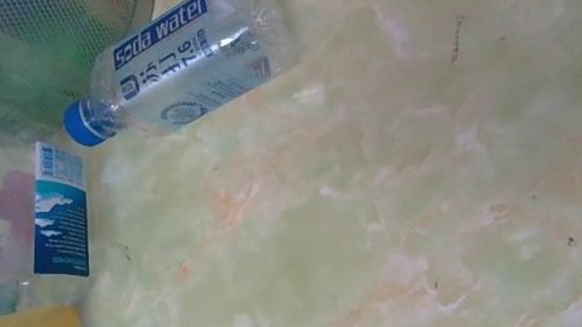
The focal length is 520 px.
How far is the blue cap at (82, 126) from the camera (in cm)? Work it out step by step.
Real size ~ 3.1 cm
Endpoints: (69, 106), (95, 145)
Size in pixels = sqrt((95 - 69)**2 + (145 - 106)**2) = 47 px
Depth = focal length * real size / size in pixels = 520 * 3.1 / 47 = 34.3 cm
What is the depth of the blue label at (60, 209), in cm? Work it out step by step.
Real size ~ 3.5 cm
Endpoints: (34, 209), (86, 210)
Size in pixels = sqrt((86 - 34)**2 + (210 - 209)**2) = 52 px
Depth = focal length * real size / size in pixels = 520 * 3.5 / 52 = 35.0 cm
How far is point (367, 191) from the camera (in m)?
0.27
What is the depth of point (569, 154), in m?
0.23
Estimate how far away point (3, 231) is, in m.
0.33
